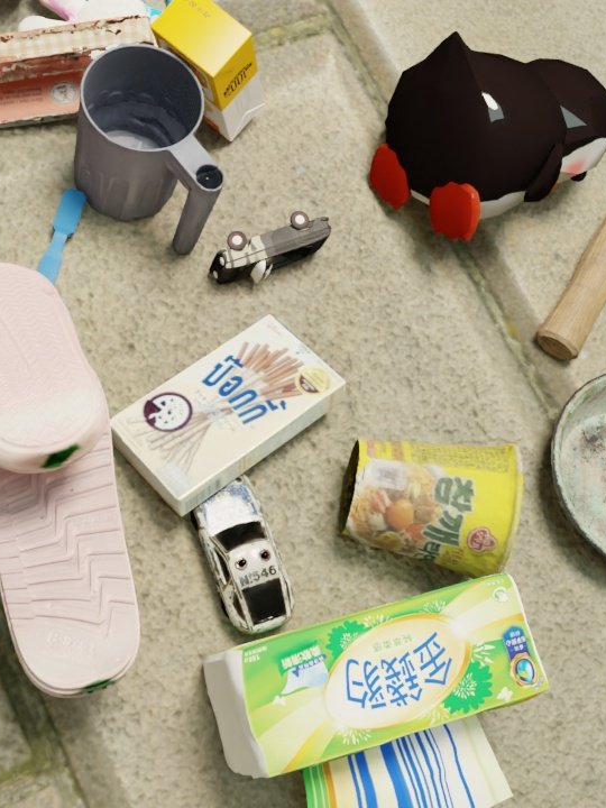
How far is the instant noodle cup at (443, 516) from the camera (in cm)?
70.8
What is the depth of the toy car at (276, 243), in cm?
76.5
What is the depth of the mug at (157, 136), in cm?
73.2
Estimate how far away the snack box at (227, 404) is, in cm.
71.6
